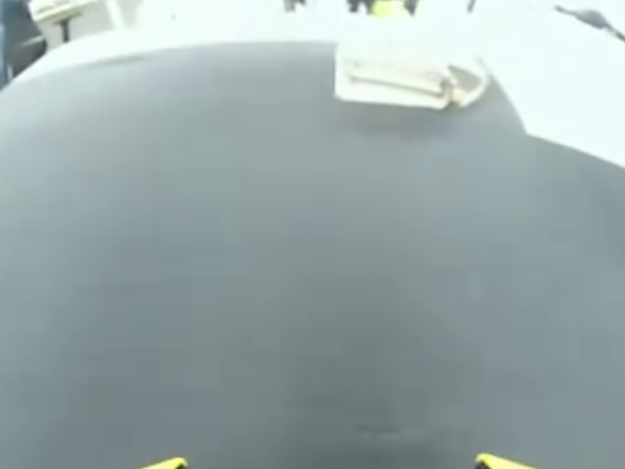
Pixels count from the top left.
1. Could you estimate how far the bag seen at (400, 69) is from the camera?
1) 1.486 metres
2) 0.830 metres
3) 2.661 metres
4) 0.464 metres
4) 0.464 metres
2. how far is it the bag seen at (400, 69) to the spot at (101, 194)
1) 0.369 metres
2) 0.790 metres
1) 0.369 metres
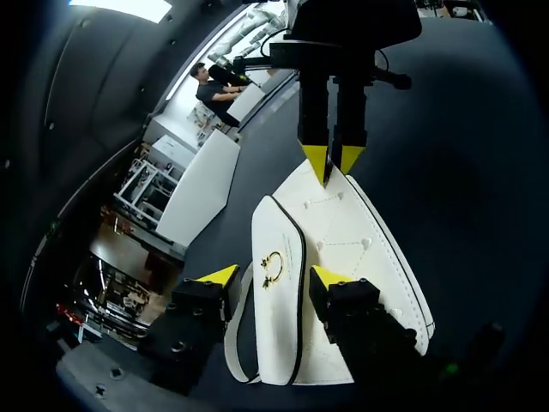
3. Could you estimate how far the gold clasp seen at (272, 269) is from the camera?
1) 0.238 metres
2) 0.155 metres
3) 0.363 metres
2) 0.155 metres
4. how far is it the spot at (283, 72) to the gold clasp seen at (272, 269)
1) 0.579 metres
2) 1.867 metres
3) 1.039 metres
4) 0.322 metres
2) 1.867 metres
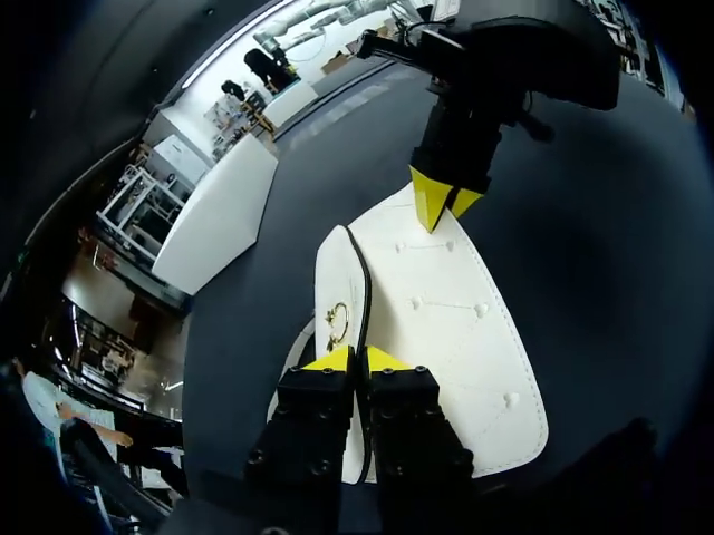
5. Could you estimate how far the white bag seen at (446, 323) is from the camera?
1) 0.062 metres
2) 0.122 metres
2) 0.122 metres
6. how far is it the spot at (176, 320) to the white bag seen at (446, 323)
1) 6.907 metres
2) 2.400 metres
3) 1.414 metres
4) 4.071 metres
4) 4.071 metres
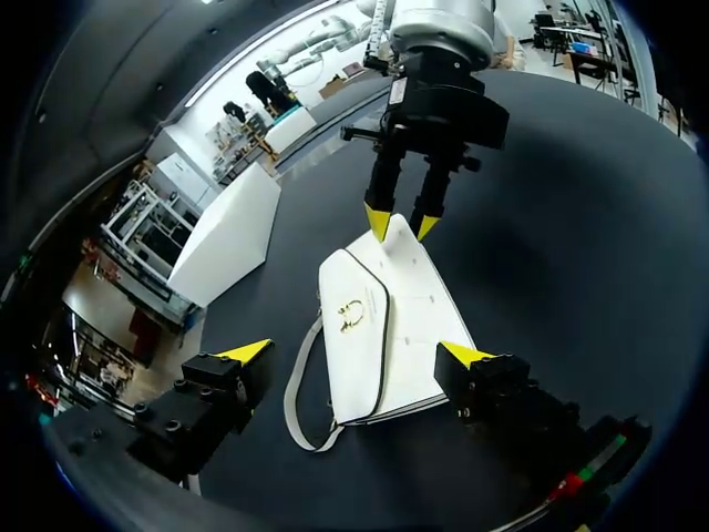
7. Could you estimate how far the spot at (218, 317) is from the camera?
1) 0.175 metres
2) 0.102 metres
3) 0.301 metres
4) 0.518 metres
4) 0.518 metres
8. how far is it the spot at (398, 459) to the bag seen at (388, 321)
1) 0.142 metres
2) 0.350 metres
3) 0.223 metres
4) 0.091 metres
1) 0.142 metres
